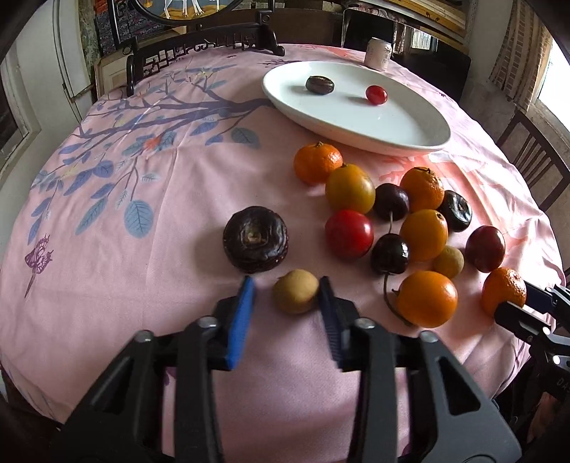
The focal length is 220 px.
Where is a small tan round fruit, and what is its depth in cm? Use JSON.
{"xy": [295, 301], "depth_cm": 10.7}
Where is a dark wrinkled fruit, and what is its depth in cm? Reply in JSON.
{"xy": [255, 244], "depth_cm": 12.2}
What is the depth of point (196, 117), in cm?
23.0
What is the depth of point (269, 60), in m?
0.378
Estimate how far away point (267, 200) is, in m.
0.162
